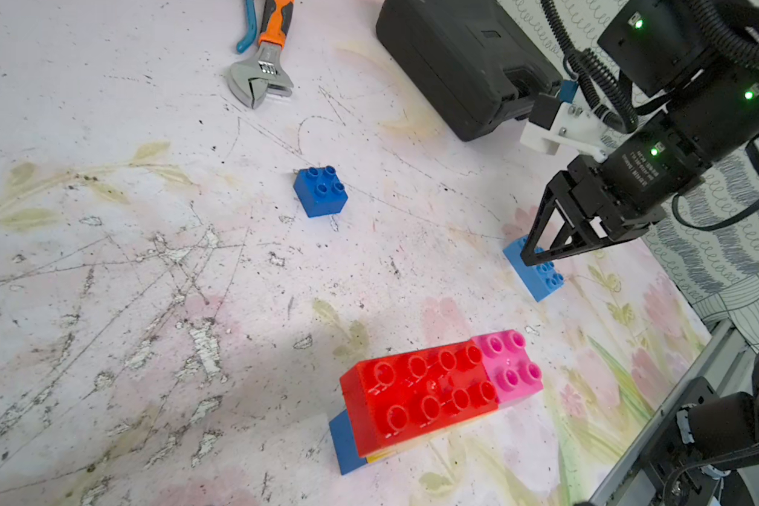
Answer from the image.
Is the blue square lego brick at (318, 185) thinner than 20 millimetres across?
no
does moving the red toy block at (414, 392) to the blue square lego brick at (318, 185) mean bringing it closer to the camera or farther from the camera?
farther
To get to the blue square lego brick at (318, 185), what vertical direction in the photo does the pink brick at (515, 375) need to move in?
up
Looking at the pink brick at (515, 375), would the blue square lego brick at (318, 185) have to come closer to the camera or go farther from it to end up there?
closer
To bring the blue square lego brick at (318, 185) to the pink brick at (515, 375), should the robot move it toward the left or the right side of the image?
right
To drag the red toy block at (414, 392) across to the blue square lego brick at (318, 185), does it go up or down in the image?
up
